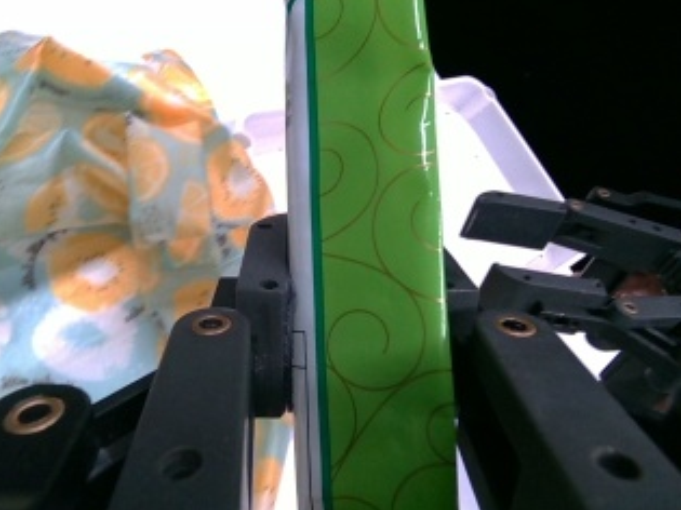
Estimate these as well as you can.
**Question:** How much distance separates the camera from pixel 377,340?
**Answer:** Approximately 7.6 cm.

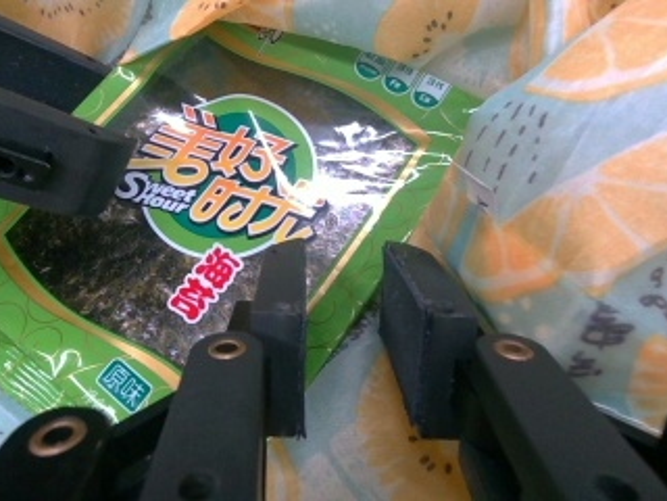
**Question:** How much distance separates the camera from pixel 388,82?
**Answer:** Approximately 12.8 cm.

